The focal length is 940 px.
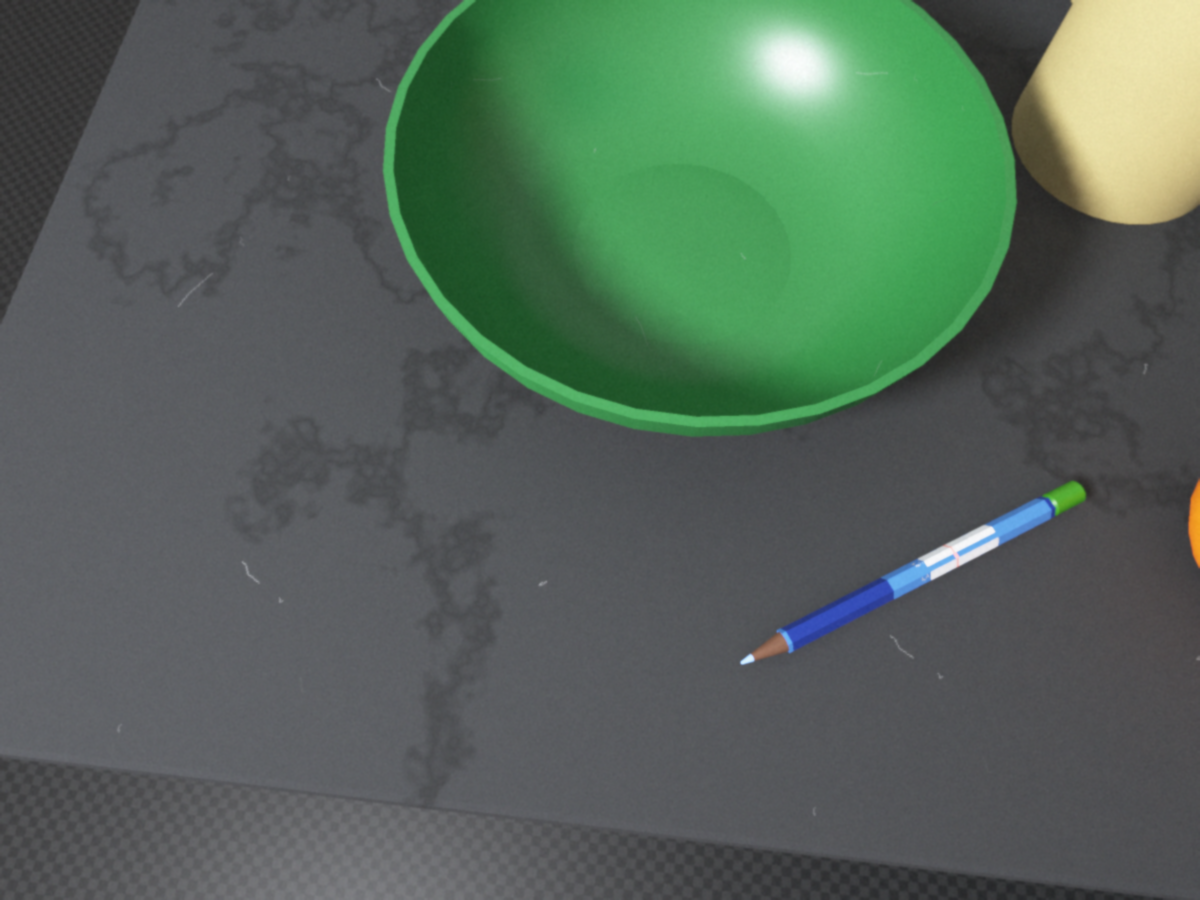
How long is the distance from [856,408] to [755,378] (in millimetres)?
38

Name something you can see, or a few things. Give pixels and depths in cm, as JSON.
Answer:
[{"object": "pencil", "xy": [919, 571], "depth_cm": 28.9}]

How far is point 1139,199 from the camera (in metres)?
0.340

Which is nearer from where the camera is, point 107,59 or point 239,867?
point 239,867

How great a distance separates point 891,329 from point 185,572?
0.235m

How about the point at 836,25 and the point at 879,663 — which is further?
the point at 836,25

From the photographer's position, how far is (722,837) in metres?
0.265

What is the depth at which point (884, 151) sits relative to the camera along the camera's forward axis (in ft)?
1.096

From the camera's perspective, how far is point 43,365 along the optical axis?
1.053ft

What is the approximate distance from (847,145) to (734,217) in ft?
0.157

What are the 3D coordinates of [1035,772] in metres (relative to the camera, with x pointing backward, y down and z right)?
(-0.272, 0.093, 0.126)

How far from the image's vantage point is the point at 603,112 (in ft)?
1.162

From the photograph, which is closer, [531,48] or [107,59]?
[531,48]

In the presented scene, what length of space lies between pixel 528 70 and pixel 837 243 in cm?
12.7

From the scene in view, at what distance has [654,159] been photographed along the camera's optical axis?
0.355 meters

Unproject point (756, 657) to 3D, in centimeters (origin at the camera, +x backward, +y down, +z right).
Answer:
(-28.0, 6.2, 4.6)

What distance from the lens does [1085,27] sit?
0.315 metres

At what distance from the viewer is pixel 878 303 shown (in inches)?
12.38
